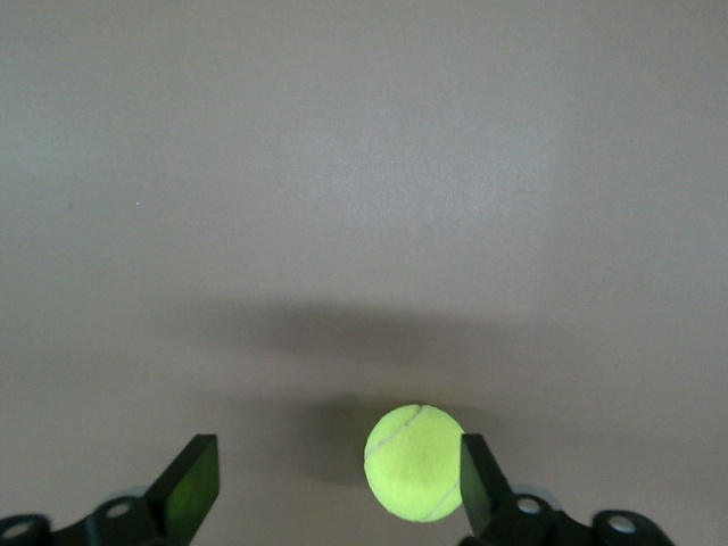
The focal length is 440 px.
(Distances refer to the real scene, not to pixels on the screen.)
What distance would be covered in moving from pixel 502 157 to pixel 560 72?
0.203ft

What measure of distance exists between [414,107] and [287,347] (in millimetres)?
174

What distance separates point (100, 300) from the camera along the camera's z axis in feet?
0.961

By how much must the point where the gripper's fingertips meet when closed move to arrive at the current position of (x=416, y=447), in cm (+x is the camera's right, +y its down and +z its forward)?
(3.8, 3.4, 8.6)

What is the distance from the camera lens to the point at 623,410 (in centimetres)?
28.9

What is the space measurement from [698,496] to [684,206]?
0.193 meters

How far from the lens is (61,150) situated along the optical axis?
0.931ft

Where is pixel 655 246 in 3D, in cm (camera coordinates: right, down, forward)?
(18.3, -2.0, 27.8)

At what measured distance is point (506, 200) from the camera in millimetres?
278

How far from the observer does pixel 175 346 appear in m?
0.294

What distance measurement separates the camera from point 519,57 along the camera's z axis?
26.9cm

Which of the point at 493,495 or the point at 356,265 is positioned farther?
the point at 356,265

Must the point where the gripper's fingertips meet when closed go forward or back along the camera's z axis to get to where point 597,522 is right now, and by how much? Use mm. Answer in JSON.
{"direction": "back", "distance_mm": 65}

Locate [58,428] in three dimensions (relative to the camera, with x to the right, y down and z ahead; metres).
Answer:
(-0.214, 0.104, 0.303)

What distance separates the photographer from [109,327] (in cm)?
29.5

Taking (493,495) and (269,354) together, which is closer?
(493,495)

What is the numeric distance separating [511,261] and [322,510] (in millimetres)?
212

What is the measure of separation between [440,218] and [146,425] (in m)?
0.243

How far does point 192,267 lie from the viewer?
0.947 ft

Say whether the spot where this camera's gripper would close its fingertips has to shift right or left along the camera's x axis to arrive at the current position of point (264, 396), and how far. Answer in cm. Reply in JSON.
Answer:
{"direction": "left", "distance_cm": 5.9}

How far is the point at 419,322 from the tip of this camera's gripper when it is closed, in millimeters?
135

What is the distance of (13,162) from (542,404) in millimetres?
382

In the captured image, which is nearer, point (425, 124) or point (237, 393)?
point (425, 124)

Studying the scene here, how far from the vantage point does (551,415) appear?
0.291 metres

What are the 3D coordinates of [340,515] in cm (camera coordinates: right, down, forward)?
(-1.9, 16.4, 30.3)
